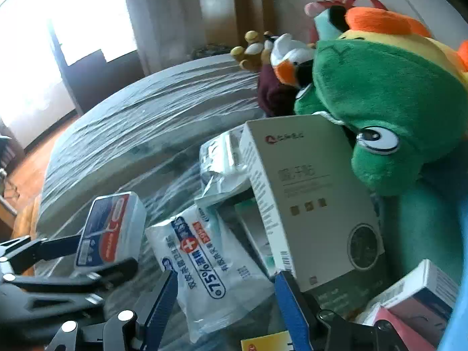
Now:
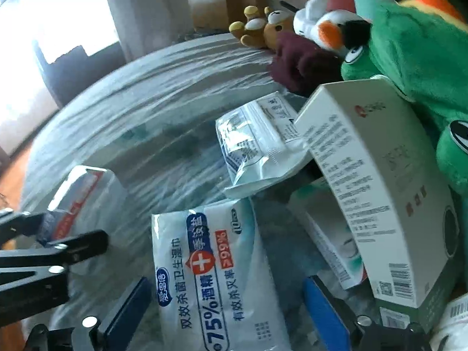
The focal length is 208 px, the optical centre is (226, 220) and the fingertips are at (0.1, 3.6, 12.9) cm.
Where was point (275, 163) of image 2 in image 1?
[228, 182]
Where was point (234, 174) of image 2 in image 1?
[204, 188]
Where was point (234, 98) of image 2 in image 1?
[221, 123]
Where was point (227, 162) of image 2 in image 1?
[201, 179]
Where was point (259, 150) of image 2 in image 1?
[219, 173]
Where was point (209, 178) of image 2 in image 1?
[189, 187]
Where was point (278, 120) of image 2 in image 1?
[240, 148]
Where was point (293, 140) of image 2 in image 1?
[242, 165]
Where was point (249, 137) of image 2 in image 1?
[216, 162]
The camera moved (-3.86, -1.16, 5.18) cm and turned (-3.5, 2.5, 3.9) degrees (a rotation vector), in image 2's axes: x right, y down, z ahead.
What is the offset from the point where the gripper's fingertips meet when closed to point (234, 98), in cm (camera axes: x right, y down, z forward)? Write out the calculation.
Match in image 1: (221, 123)
Lens distortion: too large to triangulate
Depth by eye ≈ 21.2 cm
Right of the camera ≈ 0.9 cm
Down from the camera ≈ -14.3 cm
Offset = (right, down, depth) − fingertips = (0.9, -14.3, 21.2) − (0.1, 3.6, 12.9) = (0.8, -17.9, 8.3) cm
Between the fingers? no
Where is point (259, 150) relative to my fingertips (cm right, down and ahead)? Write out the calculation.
Match in image 1: (219, 173)
Lens distortion: small
Corrected for the turn = (219, 173) rotated by (3.5, -2.5, -3.9) degrees = (206, 160)
Parallax in x = 206 − 259 = -53 px
Pixels from centre = 206 − 226 = -20 px
Depth = (focal length × move right − pixels from centre × move ahead) / parallax = (208 × (-3.86) − (-20) × 5.18) / (-53) = (-802.88 − (-103.6)) / (-53) = -699.28 / (-53) = 13.2 cm
Right of the camera ≈ 2.2 cm
Down from the camera ≈ -4.7 cm
Offset = (right, down, depth) − fingertips = (2.2, -4.7, 13.2) − (0.1, 3.6, 12.9) = (2.1, -8.3, 0.3) cm
Between the fingers? no
